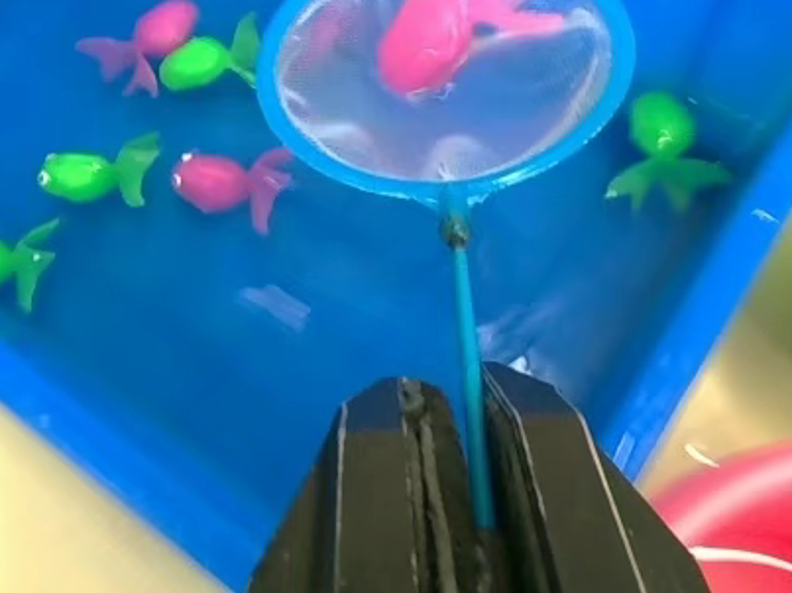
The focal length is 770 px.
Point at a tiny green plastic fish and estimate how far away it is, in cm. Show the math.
Location: (79, 177)
Edges: (48, 190), (148, 168)
Span in pixels = √((148 - 48)² + (190 - 168)²) = 102 px
True span ≈ 3.1 cm
Distance = focal length · true span / span in pixels = 770 · 3.1 / 102 = 23.4 cm
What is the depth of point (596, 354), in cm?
20.8
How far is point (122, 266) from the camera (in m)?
0.231
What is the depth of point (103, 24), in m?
0.263
